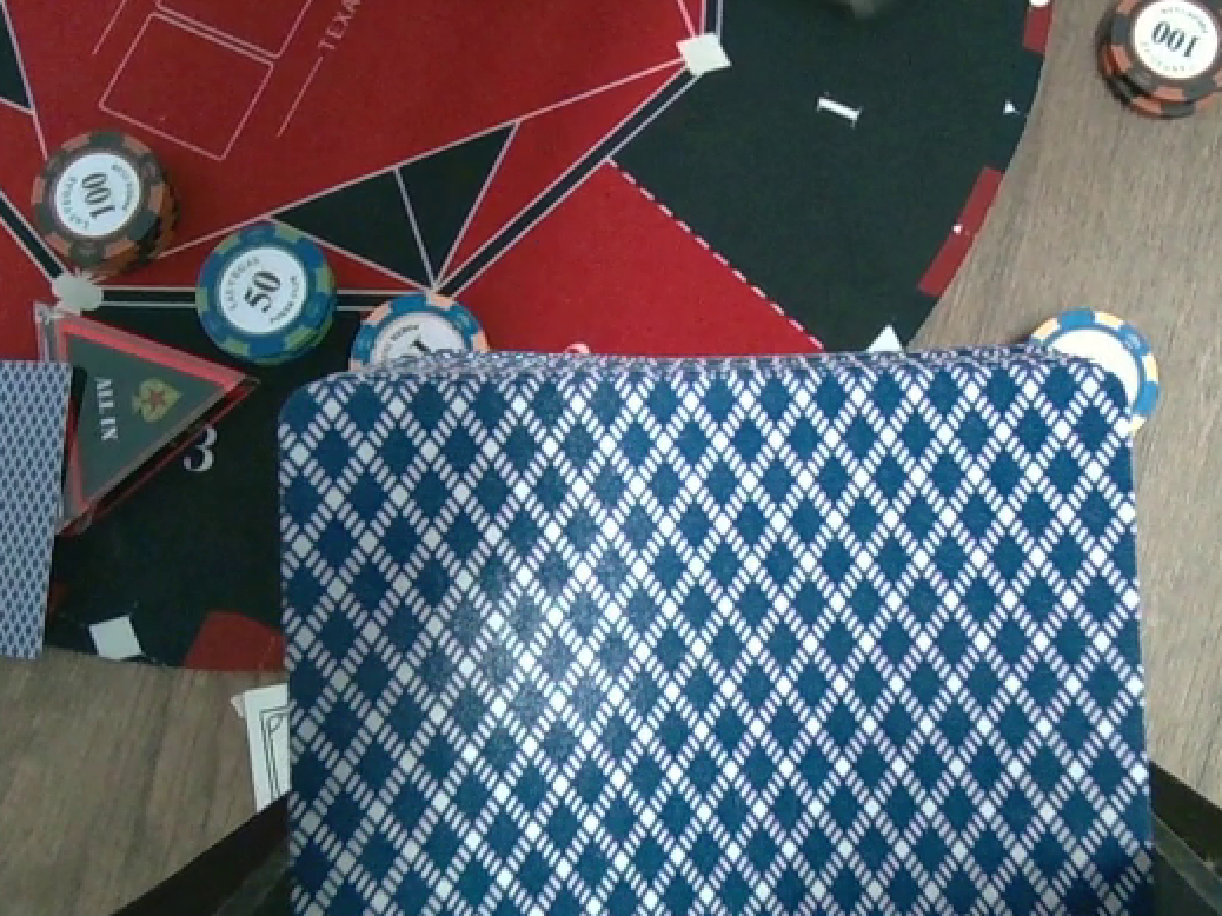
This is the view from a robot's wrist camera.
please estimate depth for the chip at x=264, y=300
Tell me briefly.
Depth: 268 millimetres.
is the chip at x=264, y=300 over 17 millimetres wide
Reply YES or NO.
YES
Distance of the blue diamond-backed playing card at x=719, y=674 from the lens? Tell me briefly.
It's 65 millimetres away.
